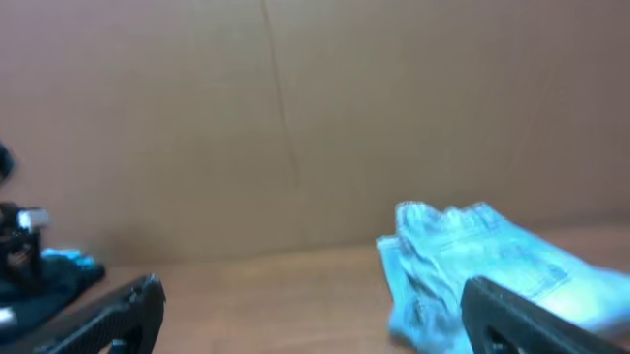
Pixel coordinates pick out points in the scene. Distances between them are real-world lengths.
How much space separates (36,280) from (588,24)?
3.576 feet

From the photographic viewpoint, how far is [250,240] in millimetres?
683

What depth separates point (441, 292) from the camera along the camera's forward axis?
0.40m

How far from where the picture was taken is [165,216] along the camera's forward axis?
0.69 m

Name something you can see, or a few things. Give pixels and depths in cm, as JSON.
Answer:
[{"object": "brown cardboard wall", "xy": [294, 117], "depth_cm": 59.4}]

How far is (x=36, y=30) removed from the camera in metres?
0.60

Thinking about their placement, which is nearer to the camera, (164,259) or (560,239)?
(560,239)

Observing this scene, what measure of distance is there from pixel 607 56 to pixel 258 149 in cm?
60.2

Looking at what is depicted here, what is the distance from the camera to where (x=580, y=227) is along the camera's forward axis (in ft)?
1.88

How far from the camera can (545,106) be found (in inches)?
21.19

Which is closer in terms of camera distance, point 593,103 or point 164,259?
point 593,103

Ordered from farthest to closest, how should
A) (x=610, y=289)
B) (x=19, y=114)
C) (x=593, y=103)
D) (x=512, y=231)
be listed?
1. (x=19, y=114)
2. (x=593, y=103)
3. (x=512, y=231)
4. (x=610, y=289)

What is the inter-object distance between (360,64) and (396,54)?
0.06m

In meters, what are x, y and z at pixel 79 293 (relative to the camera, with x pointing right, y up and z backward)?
(-0.470, -0.238, -0.638)

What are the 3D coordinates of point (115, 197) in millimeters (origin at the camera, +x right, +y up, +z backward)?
(-428, -47, -690)

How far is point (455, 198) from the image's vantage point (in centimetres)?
60.7

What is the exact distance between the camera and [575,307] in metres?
0.33

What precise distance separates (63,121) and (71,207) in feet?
0.65
